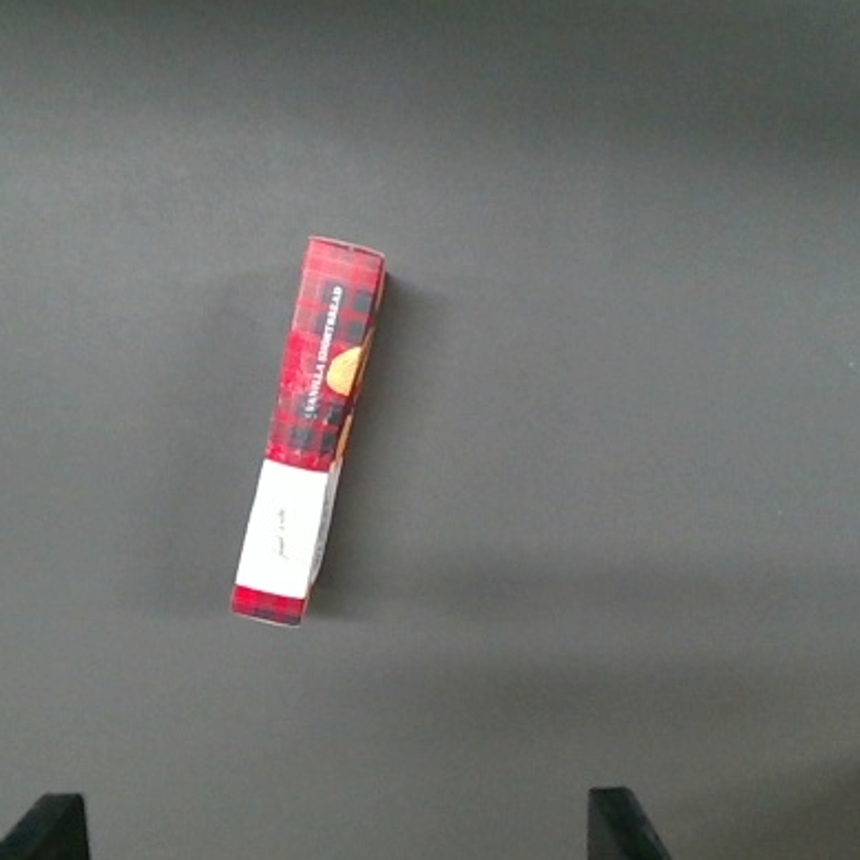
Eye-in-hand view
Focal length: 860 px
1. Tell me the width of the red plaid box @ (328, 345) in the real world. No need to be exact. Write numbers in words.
Four centimetres.
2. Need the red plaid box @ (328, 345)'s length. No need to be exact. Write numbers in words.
Twenty-two centimetres.
